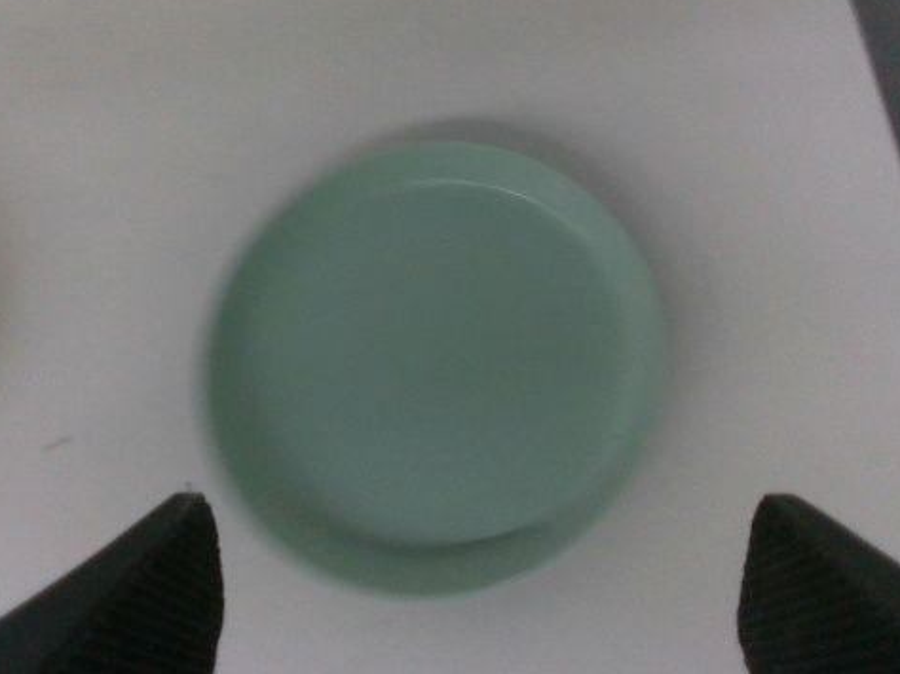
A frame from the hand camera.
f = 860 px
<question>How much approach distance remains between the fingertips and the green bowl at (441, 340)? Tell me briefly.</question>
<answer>The approach-axis offset between the TCP and the green bowl at (441, 340) is 24.2cm.</answer>
